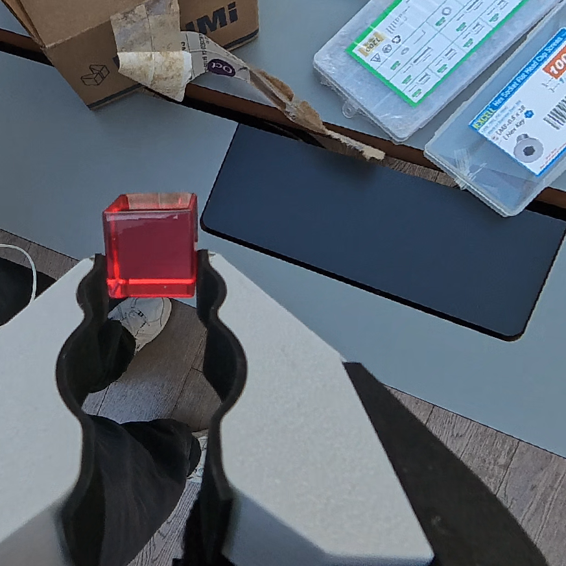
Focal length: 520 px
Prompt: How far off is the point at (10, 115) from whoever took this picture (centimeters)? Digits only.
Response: 44.9

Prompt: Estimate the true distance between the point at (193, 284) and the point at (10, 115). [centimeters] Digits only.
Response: 41.7

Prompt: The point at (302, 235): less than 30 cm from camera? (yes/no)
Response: no

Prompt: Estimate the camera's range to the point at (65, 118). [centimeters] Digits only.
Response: 44.8

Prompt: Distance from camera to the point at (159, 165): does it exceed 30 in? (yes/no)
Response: no

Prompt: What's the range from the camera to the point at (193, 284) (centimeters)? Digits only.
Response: 14.1

